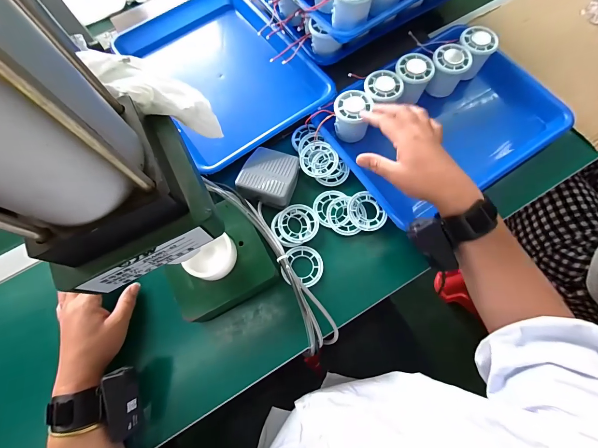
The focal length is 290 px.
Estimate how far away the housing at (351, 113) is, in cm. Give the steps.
Edges: (353, 89), (353, 142)
Real span ~ 8.1 cm
Span in the image = 142 - 89 = 53 px
Distance = focal length * real span / span in the image = 290 * 8.1 / 53 = 44.3 cm
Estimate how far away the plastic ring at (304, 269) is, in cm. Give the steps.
Edges: (281, 269), (324, 269)
Real span ~ 5.9 cm
Span in the image = 324 - 281 = 43 px
Distance = focal length * real span / span in the image = 290 * 5.9 / 43 = 39.8 cm
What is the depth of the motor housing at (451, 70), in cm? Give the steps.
Edges: (462, 46), (428, 94)
Real span ~ 9.3 cm
Span in the image = sqrt((462 - 428)**2 + (94 - 46)**2) = 59 px
Distance = focal length * real span / span in the image = 290 * 9.3 / 59 = 45.7 cm
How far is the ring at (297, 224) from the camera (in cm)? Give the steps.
Edges: (276, 225), (319, 225)
Real span ~ 6.1 cm
Span in the image = 319 - 276 = 43 px
Distance = focal length * real span / span in the image = 290 * 6.1 / 43 = 41.1 cm
